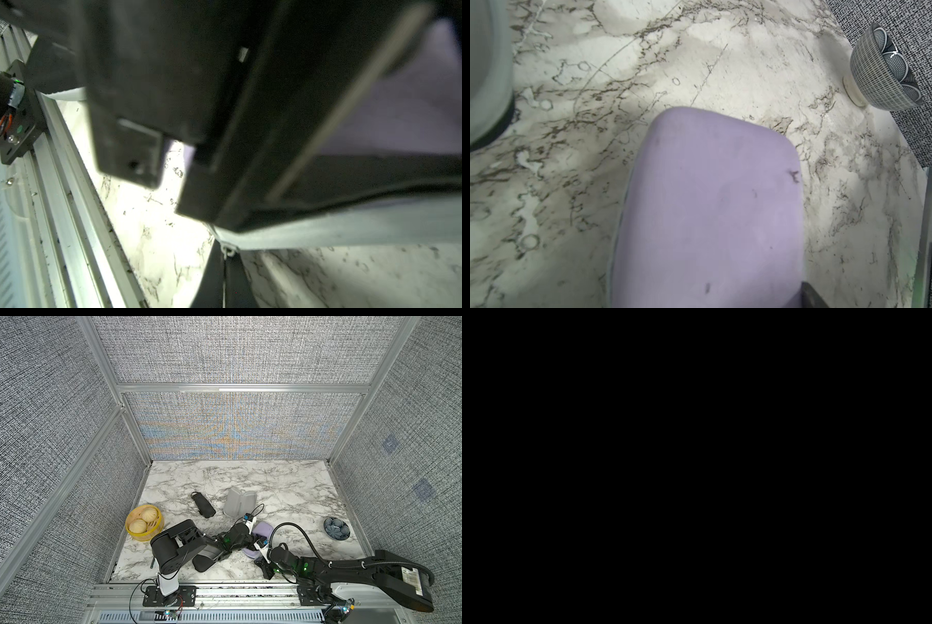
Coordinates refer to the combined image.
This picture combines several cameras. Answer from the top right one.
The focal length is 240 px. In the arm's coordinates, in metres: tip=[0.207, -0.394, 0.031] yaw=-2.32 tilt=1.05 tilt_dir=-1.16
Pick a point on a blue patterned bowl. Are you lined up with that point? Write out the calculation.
Blue patterned bowl: pixel (885, 71)
Where the gripper would land if lowered vertically: (715, 294)
Gap right in the image ≈ 0.224 m
Gap up in the image ≈ 0.215 m
Image right, in the arm's axes = (cos(yaw), sin(yaw)) = (cos(-2.32), sin(-2.32)) = (-0.681, -0.732)
Image up, in the arm's axes = (-sin(yaw), cos(yaw)) = (0.732, -0.681)
Move = gap right × image right + gap up × image up = 0.224 × (-0.681, -0.732) + 0.215 × (0.732, -0.681) = (0.005, -0.310) m
Target = tip + move = (0.207, -0.394) + (0.005, -0.310) = (0.212, -0.704) m
Distance to move = √(0.005² + (-0.310)²) = 0.310 m
Lined up (within 0.02 m)? 0.310 ≥ 0.02, so no
